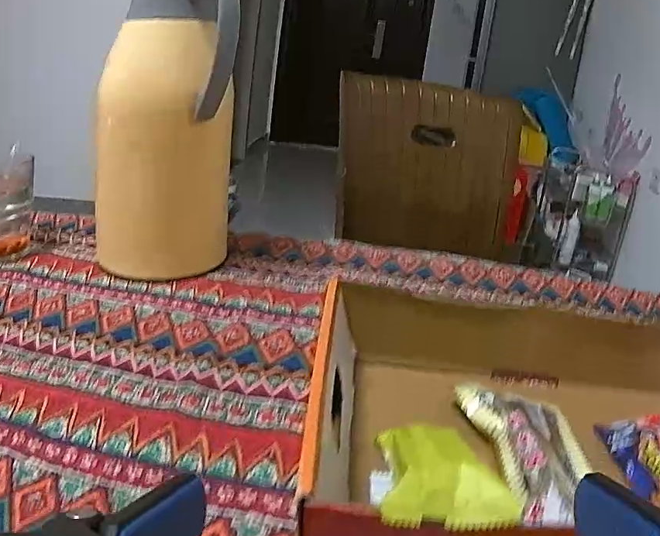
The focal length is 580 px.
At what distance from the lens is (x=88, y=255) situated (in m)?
0.594

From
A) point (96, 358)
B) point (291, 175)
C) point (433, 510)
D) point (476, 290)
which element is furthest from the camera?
point (291, 175)

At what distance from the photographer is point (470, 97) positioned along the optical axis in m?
1.164

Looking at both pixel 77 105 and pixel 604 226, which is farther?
pixel 77 105

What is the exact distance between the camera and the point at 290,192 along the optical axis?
355.2cm

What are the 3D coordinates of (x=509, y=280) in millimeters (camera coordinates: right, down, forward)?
(199, 12, 626)

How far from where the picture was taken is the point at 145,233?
531 mm

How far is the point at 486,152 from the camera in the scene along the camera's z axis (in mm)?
1174

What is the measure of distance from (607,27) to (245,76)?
2467 mm

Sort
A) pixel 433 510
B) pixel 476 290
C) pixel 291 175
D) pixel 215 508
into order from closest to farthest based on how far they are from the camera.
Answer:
1. pixel 433 510
2. pixel 215 508
3. pixel 476 290
4. pixel 291 175

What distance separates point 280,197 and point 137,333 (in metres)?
2.983

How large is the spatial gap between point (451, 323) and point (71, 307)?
0.331 meters

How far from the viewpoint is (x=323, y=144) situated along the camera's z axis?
486.7cm

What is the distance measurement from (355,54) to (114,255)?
4.420 meters

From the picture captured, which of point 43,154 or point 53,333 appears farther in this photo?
point 43,154

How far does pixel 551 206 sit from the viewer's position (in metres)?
2.084

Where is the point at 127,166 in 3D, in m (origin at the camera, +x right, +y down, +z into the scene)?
(-0.188, -0.096, 0.510)

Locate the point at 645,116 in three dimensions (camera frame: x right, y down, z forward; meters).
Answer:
(1.152, -0.599, 1.884)

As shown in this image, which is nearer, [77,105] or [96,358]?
[96,358]

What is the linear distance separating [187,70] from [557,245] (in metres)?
1.830

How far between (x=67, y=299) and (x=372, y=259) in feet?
1.063

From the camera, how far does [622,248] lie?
1974 millimetres

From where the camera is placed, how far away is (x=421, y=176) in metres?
1.162
